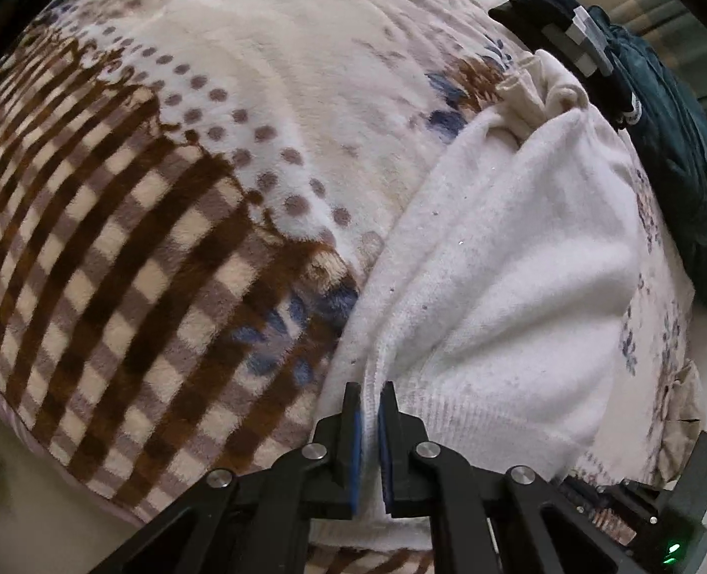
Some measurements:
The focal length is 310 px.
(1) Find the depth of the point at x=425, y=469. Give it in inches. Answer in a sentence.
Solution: From where the picture was taken, the point at x=425, y=469 is about 2.7 inches away.
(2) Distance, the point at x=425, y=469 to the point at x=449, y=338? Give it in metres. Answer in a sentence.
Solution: The distance of the point at x=425, y=469 from the point at x=449, y=338 is about 0.071 metres.
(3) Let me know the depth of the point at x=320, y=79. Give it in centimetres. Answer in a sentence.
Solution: From the lens, the point at x=320, y=79 is about 13.7 centimetres away.
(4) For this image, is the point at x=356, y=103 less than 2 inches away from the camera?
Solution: no
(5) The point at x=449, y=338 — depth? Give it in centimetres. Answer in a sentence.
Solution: Looking through the camera, the point at x=449, y=338 is about 13.1 centimetres away.
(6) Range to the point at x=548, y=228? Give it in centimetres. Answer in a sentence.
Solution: The range from the camera to the point at x=548, y=228 is 16.6 centimetres.
